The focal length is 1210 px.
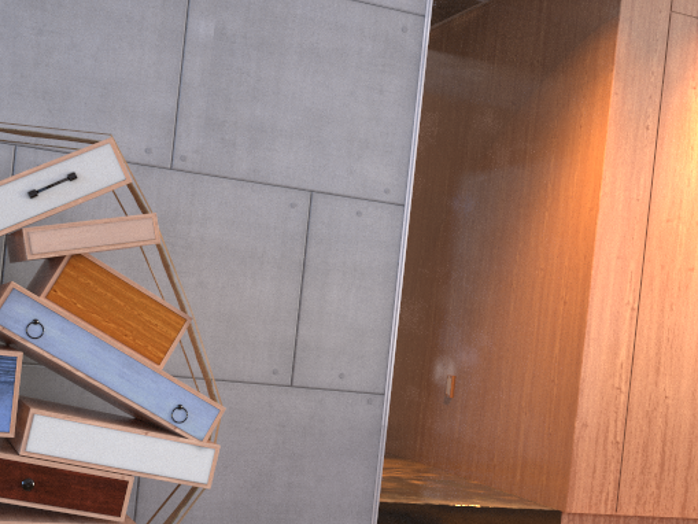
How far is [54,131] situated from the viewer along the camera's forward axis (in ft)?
13.3

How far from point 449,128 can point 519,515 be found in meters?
2.55

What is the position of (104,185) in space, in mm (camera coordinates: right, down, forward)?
(-651, -200, 3329)

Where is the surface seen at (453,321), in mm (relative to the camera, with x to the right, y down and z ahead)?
(567, 324, 6581)

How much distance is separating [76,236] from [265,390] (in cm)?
119

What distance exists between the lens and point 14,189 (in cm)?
325

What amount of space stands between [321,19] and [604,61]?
1633 millimetres

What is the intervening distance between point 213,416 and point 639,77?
9.37 feet

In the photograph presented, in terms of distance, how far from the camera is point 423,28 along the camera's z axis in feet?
14.8

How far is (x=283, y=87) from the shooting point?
14.2 ft

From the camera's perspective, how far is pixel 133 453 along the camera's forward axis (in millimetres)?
3384

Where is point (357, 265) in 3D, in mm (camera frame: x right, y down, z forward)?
(31, 14, 4406)

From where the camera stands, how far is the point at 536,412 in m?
5.60

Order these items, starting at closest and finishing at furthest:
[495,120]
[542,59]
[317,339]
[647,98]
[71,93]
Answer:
[71,93]
[317,339]
[647,98]
[542,59]
[495,120]

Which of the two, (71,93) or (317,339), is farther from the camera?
(317,339)

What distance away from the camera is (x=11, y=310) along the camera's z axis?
10.8 feet

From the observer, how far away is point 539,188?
5856mm

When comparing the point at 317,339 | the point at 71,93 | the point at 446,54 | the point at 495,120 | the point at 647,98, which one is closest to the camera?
the point at 71,93

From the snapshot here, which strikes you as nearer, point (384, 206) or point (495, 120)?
point (384, 206)

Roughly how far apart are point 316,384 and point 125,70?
1.25 metres

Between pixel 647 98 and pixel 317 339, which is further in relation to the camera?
pixel 647 98

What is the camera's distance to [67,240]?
130 inches

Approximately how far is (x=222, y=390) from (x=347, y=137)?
3.29 feet
